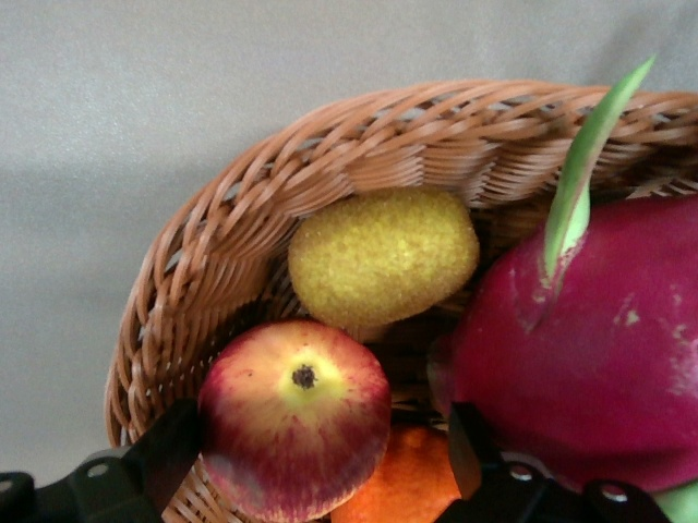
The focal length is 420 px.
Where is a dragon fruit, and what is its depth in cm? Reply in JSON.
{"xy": [596, 349], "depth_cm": 10.3}
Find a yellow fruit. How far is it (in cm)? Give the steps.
Position in the image: (381, 256)
Opposite edges: (299, 298), (467, 210)
Apparent size = sqrt((467 - 299)^2 + (298 - 210)^2) = 190 px
Physical size ≈ 6.3 cm
Depth = focal length * physical size / apparent size = 420 * 6.3 / 190 = 13.9 cm
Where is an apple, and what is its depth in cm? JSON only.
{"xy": [296, 415], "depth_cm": 13.3}
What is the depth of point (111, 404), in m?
0.146
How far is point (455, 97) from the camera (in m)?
0.122
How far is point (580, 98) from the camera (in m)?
0.121
